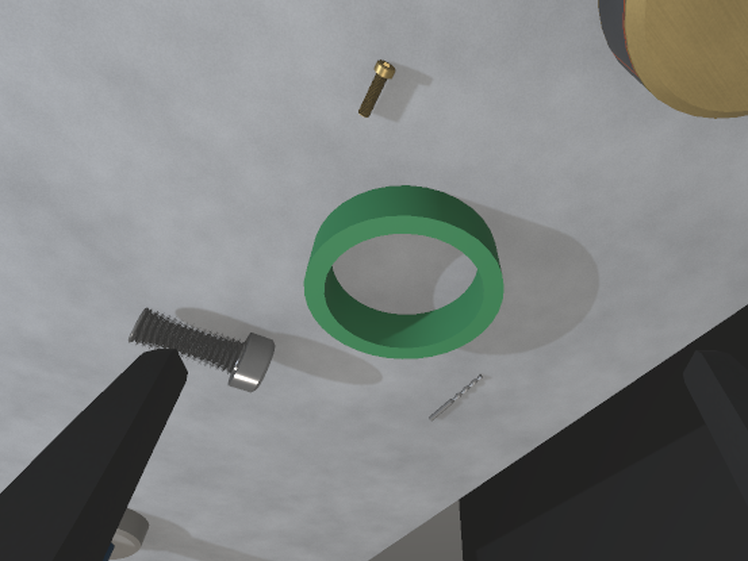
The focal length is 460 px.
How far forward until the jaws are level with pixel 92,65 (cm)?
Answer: 12 cm or so.
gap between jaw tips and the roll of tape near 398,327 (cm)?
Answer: It measures 16 cm.
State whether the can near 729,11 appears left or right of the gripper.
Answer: Should be right.
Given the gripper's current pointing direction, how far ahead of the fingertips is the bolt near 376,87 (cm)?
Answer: 12 cm.
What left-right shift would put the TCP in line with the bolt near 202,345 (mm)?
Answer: It comes to 122 mm left.
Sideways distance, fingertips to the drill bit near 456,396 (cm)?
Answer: About 2 cm right.
